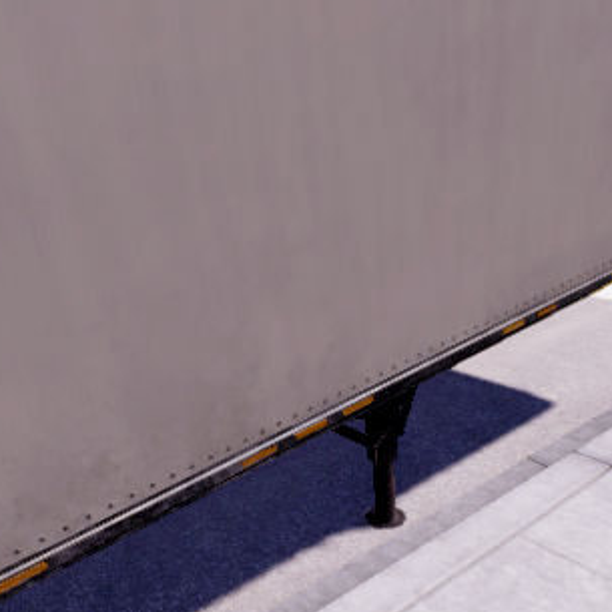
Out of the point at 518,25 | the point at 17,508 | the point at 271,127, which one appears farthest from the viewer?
the point at 518,25

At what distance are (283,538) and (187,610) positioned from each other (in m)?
1.00

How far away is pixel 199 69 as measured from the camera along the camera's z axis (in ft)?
9.84

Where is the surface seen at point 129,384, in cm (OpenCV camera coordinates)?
(-84, 38, 298)

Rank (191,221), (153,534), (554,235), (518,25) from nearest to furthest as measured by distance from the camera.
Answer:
1. (191,221)
2. (518,25)
3. (153,534)
4. (554,235)

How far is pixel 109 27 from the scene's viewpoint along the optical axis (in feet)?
8.90

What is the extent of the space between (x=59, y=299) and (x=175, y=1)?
130 centimetres

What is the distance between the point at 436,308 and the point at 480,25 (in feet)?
5.29

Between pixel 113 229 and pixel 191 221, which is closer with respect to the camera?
pixel 113 229

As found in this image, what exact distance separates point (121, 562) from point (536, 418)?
4254mm

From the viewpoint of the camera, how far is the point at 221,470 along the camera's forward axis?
11.1ft

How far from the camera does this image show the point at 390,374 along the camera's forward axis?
422cm

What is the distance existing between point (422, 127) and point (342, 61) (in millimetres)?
703

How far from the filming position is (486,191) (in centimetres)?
449

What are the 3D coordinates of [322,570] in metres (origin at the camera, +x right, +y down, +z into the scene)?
(0.11, 1.89, 4.31)

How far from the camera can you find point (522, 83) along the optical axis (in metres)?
4.51

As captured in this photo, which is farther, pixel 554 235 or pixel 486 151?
pixel 554 235

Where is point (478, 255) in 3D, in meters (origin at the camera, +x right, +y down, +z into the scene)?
(1.14, -0.29, 4.58)

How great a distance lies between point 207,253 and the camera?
316 cm

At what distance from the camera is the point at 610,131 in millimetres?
5346

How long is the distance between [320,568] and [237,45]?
3.26 metres

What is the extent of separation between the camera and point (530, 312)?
5126mm

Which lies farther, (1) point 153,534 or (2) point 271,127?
(1) point 153,534
